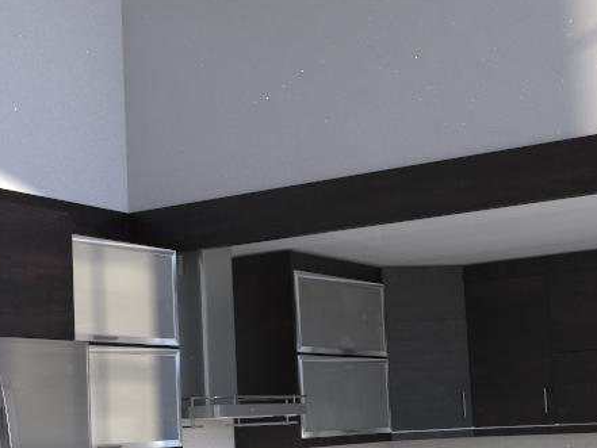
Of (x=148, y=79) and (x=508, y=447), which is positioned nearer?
(x=148, y=79)

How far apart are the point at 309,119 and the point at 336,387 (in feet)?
5.23

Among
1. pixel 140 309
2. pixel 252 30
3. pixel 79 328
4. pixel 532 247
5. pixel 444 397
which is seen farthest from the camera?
pixel 444 397

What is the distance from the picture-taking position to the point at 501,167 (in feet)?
13.8

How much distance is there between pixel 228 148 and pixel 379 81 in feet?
2.31

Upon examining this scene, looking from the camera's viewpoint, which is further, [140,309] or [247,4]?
[247,4]

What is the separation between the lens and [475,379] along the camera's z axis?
6.30 m

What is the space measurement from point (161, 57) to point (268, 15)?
1.77ft

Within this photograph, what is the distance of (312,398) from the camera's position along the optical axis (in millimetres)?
5511

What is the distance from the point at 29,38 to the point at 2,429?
1882 mm

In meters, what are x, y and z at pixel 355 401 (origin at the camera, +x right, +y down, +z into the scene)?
(0.28, 0.87, 5.87)

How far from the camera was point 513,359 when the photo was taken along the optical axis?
6.21m

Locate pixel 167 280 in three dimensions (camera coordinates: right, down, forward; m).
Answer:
(-0.51, 0.22, 4.67)

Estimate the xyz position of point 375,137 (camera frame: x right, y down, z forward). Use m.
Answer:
(0.29, -0.32, 4.50)

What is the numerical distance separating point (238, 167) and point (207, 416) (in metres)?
1.00

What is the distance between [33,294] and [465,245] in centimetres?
264

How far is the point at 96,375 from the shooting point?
423 centimetres

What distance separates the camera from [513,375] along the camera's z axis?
6.20 meters

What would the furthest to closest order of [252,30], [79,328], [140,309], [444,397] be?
[444,397], [252,30], [140,309], [79,328]

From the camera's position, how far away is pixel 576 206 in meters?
4.79

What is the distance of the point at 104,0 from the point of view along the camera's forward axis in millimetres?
5126

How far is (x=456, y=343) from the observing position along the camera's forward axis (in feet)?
20.8
